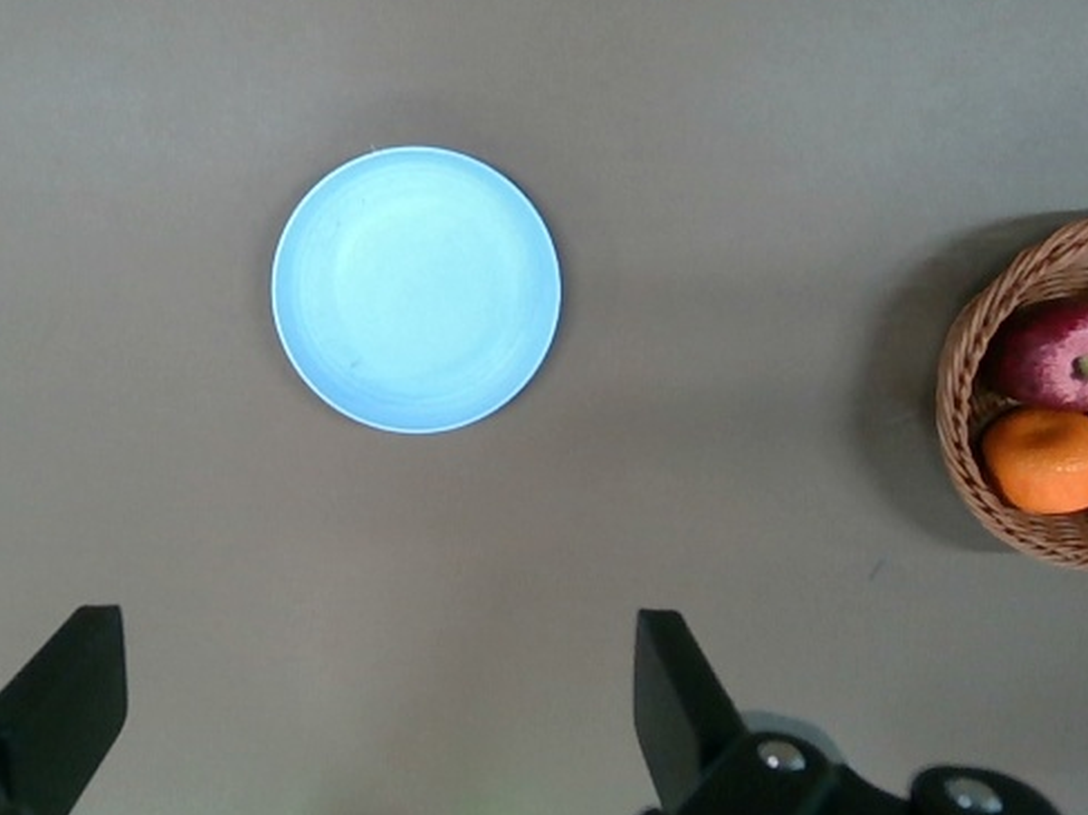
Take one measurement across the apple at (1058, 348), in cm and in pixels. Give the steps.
Physical size ≈ 7.0 cm
Opposite edges: (1050, 408), (1065, 300)
Size in pixels = √((1065 - 1050)² + (408 - 300)²) = 109 px
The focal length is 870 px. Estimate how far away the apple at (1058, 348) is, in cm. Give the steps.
Depth = focal length · physical size / size in pixels = 870 · 7.0 / 109 = 55.9 cm
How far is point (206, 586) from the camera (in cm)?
66.7
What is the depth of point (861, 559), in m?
0.65
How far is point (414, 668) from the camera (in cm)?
67.6
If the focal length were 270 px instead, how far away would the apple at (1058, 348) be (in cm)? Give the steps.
Depth = focal length · physical size / size in pixels = 270 · 7.0 / 109 = 17.3 cm
